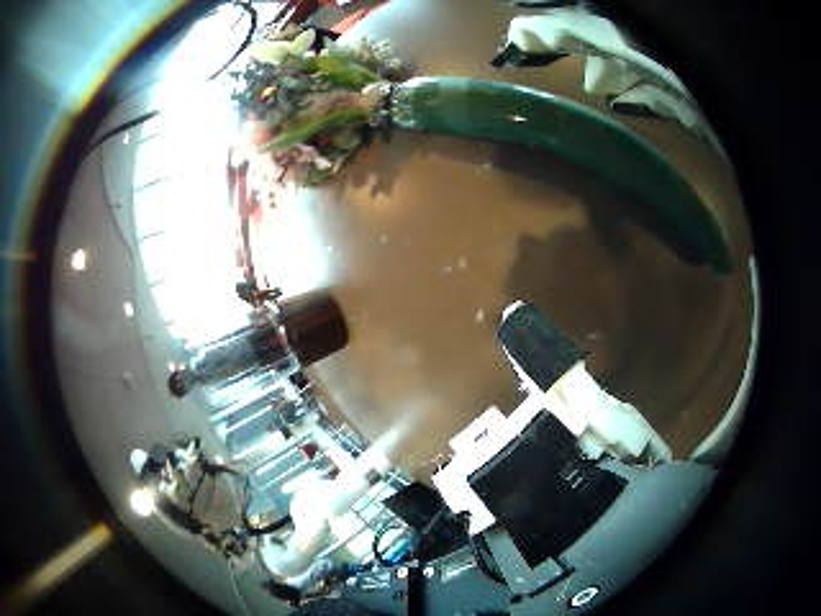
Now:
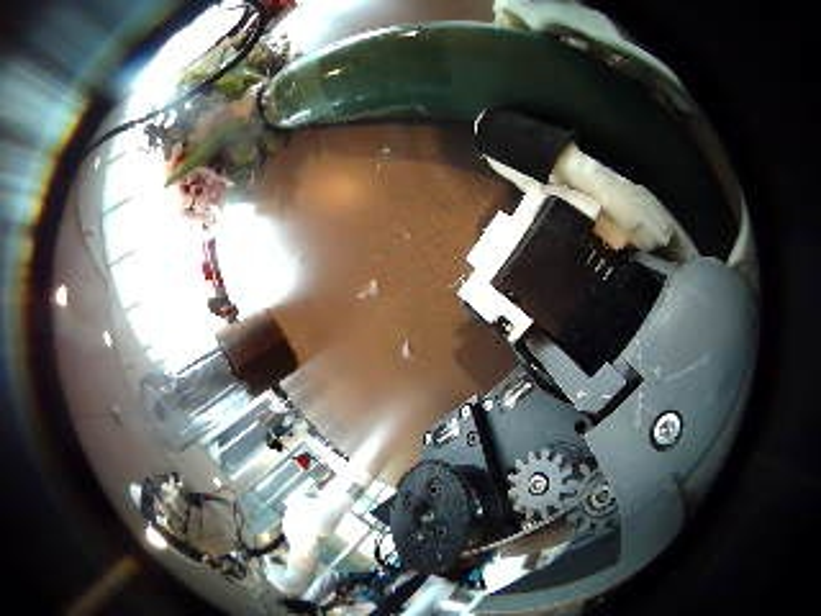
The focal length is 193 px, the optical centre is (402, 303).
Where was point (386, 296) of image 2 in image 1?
[472, 270]
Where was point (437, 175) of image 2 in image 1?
[524, 188]
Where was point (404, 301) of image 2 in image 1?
[487, 274]
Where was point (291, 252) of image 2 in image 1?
[372, 237]
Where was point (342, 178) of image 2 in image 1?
[446, 178]
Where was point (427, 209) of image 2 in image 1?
[515, 209]
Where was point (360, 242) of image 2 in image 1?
[456, 227]
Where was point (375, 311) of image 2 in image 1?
[459, 283]
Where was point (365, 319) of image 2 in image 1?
[446, 290]
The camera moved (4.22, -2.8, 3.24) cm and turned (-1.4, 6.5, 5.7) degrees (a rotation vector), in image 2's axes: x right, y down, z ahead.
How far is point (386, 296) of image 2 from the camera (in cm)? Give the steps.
Same point in image 1: (472, 270)
Lens distortion: small
Corrected for the turn = (472, 270) rotated by (1.4, -6.5, -5.7) degrees = (445, 261)
Disparity in x = 445 - 386 = 59 px
Pixels from centre = 445 - 402 = 43 px
Depth = (focal length * move right - pixels from centre * move ahead) / disparity = (193 * 4.22 - 43 * 3.24) / 59 = (814.46 - 139.32) / 59 = 675.14 / 59 = 11.4 cm
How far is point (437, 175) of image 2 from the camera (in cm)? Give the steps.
Same point in image 1: (524, 188)
Lens distortion: too large to triangulate
Depth ≈ 6.9 cm
